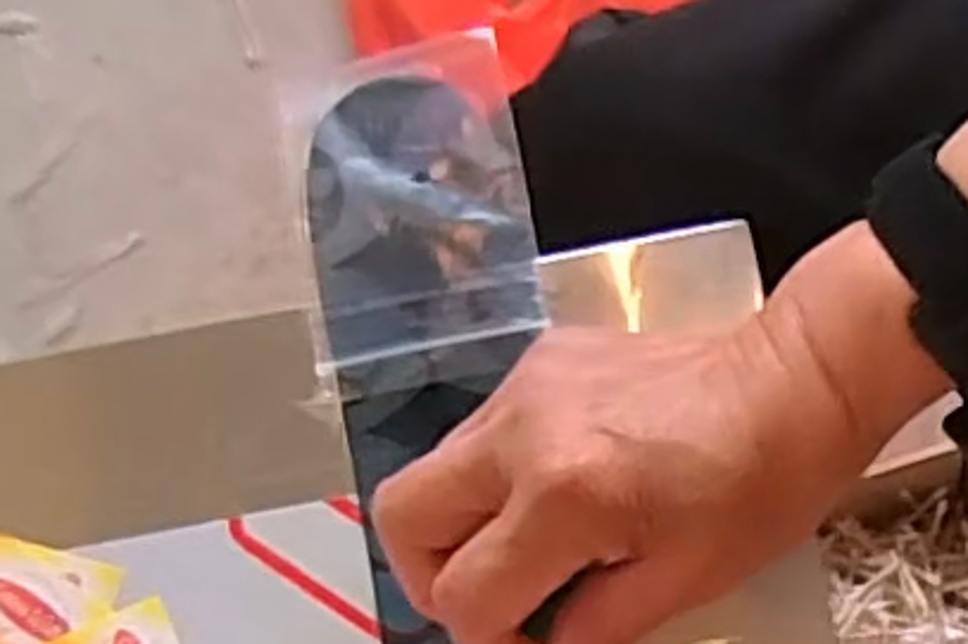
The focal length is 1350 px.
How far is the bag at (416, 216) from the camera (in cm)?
39.5
